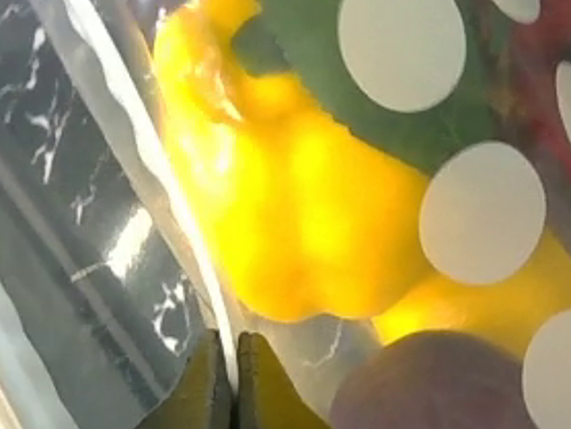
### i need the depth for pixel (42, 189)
about 0.45 meters

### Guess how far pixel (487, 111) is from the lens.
about 0.18 meters

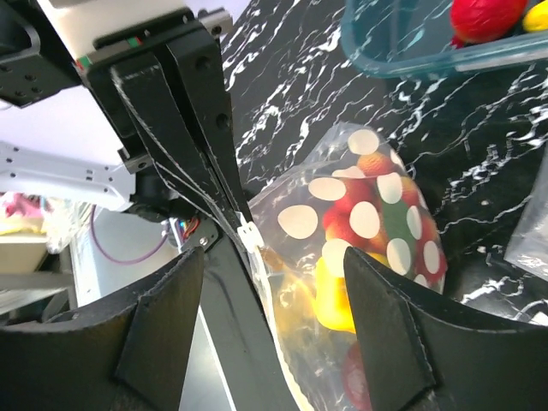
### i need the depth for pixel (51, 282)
about 2.27 meters

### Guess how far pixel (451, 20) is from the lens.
about 0.35 meters

